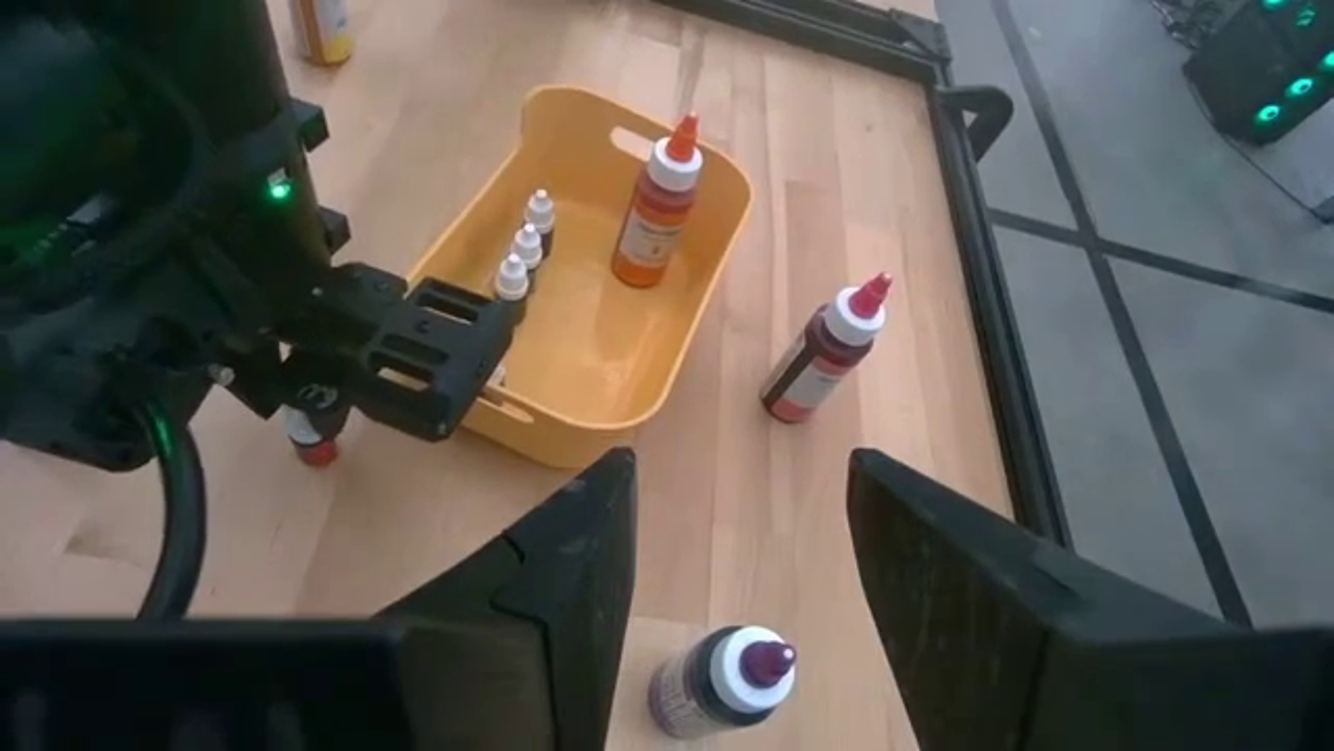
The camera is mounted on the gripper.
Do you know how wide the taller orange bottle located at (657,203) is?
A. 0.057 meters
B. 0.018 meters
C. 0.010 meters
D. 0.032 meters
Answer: D.
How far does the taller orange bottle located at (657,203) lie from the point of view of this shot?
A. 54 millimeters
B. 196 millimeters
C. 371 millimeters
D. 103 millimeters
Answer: C.
